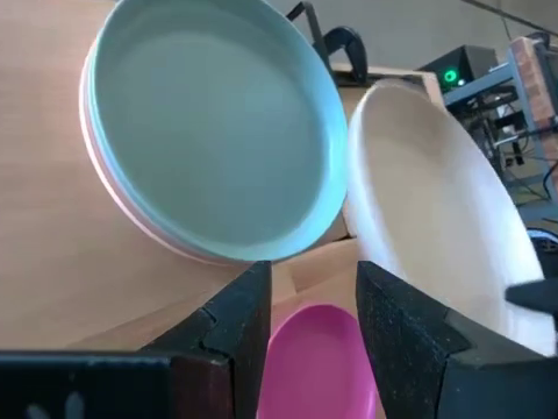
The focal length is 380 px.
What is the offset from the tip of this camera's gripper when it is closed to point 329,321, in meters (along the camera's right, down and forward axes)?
(0.053, 0.125, 0.374)

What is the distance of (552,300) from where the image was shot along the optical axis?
25.1cm

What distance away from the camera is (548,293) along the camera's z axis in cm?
25.5

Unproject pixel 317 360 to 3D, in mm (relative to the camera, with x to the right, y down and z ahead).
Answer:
(49, 190, 471)

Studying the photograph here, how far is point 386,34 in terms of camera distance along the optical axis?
2.527 m

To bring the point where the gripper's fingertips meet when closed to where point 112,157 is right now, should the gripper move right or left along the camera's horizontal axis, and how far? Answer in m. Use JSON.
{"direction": "left", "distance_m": 0.093}

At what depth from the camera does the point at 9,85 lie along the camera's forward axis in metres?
0.195

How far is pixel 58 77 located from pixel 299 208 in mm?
169

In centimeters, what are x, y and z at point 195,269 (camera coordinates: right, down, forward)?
(-5.3, 3.8, 24.1)

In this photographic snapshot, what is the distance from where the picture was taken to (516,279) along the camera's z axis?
27.6 centimetres

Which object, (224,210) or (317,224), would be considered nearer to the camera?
(224,210)

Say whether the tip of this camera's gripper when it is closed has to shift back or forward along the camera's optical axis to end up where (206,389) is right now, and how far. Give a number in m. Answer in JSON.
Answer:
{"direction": "back", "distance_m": 0.067}

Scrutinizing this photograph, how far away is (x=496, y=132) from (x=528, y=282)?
265.3 cm

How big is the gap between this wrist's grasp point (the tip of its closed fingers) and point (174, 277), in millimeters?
145

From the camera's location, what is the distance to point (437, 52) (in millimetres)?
2983

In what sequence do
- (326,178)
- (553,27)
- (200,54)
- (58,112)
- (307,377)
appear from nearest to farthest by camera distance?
(58,112), (200,54), (326,178), (307,377), (553,27)

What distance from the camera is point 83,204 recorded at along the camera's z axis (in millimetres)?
206

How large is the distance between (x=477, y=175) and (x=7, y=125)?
1.063ft

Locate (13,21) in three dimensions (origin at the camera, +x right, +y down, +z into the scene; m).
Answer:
(-0.141, -0.100, 0.201)

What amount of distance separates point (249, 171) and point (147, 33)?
0.344ft

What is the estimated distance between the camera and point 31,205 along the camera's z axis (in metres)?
0.191

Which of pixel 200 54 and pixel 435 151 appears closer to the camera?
pixel 200 54

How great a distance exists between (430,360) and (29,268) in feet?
0.631

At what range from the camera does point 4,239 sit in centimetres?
18.1

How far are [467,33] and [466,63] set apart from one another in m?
1.831

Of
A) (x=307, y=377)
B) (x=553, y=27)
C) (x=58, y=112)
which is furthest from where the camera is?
(x=553, y=27)
